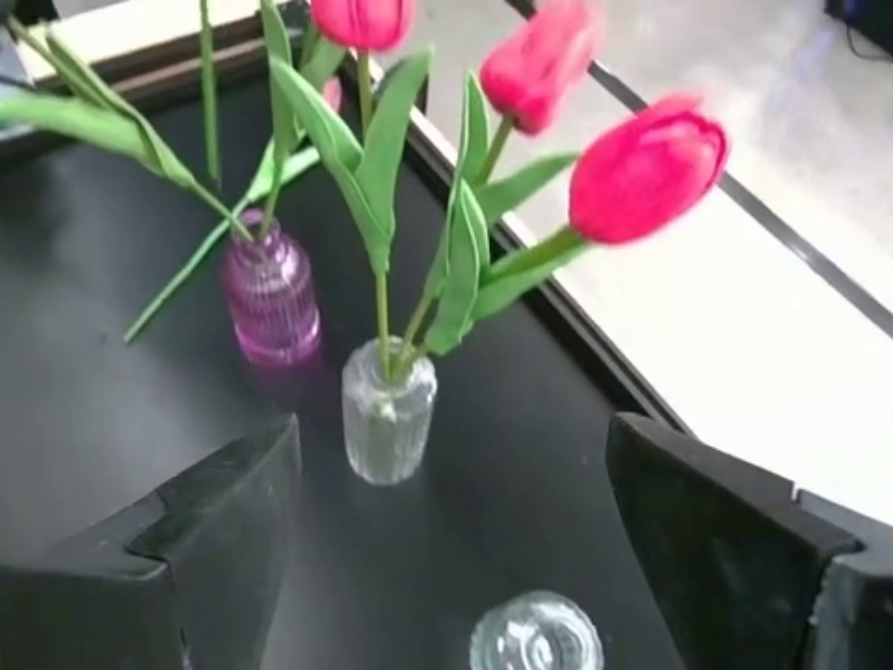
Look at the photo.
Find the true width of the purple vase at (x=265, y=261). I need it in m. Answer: 0.057m
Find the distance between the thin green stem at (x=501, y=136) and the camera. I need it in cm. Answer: 21.9cm
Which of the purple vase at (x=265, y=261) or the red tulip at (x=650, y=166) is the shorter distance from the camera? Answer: the red tulip
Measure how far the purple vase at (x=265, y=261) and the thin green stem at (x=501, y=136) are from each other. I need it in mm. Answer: 213mm
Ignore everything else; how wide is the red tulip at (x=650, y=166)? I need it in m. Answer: 0.028m
